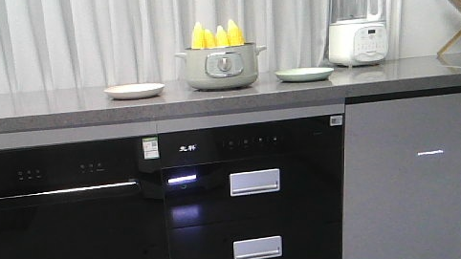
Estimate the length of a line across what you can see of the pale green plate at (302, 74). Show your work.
True span ~ 18.0 cm
Edges: (276, 76), (332, 73)
Span in pixels = sqrt((332 - 276)**2 + (76 - 73)**2) = 56 px
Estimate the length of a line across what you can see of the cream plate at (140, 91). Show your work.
True span ~ 17.5 cm
Edges: (107, 94), (163, 89)
Span in pixels = sqrt((163 - 107)**2 + (94 - 89)**2) = 56 px
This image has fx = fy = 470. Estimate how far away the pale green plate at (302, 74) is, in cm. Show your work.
Depth = focal length * true span / span in pixels = 470 * 18.0 / 56 = 151.1 cm
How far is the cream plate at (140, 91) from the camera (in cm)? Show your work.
Depth = focal length * true span / span in pixels = 470 * 17.5 / 56 = 146.9 cm
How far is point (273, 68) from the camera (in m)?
2.01
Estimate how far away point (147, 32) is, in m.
1.87
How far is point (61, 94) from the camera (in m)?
1.74
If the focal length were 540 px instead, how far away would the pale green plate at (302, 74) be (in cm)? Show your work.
Depth = focal length * true span / span in pixels = 540 * 18.0 / 56 = 173.6 cm
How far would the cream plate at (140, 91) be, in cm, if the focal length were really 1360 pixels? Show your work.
Depth = focal length * true span / span in pixels = 1360 * 17.5 / 56 = 425.0 cm
